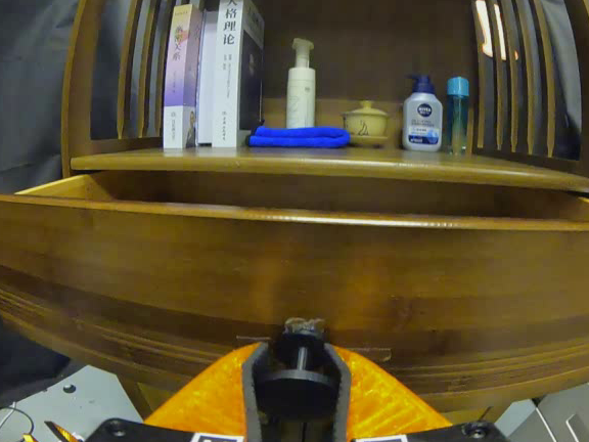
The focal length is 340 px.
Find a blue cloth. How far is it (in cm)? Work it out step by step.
Pixel: (268, 136)
Edge pixels: (250, 136), (349, 137)
Apparent span = √((349 - 250)² + (137 - 136)²) = 99 px
Real span ≈ 13.3 cm
Distance from the camera = focal length × real span / apparent span = 340 × 13.3 / 99 = 45.7 cm
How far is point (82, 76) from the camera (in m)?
0.27
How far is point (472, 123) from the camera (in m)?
0.54
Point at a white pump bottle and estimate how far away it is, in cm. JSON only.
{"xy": [300, 113], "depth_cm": 47.6}
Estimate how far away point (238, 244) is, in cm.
14.4
